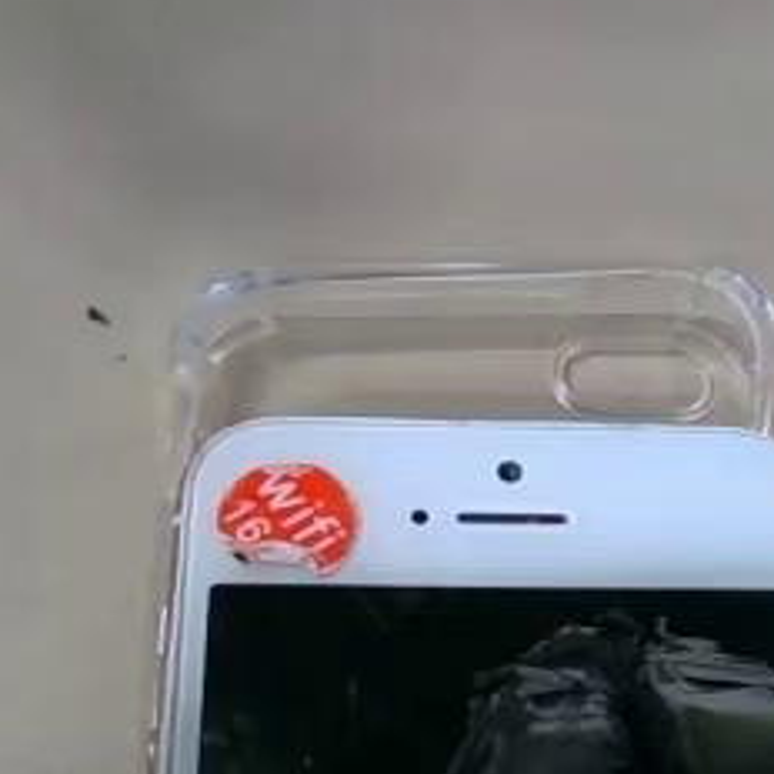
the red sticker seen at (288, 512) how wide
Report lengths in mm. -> 12 mm
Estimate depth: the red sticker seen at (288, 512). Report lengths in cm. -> 11.3 cm
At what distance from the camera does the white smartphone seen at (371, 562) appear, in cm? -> 11.3 cm
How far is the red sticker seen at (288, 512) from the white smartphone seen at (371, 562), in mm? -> 8 mm
